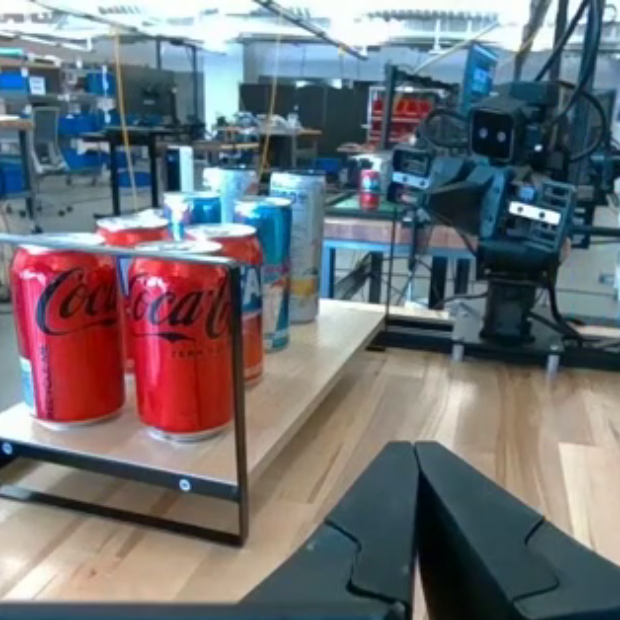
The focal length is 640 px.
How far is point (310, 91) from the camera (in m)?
3.862
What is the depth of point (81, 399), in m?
0.427
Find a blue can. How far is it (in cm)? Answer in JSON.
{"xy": [263, 214], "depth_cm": 56.4}
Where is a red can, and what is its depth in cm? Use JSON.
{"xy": [66, 293], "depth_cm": 40.1}
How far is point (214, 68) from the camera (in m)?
4.116
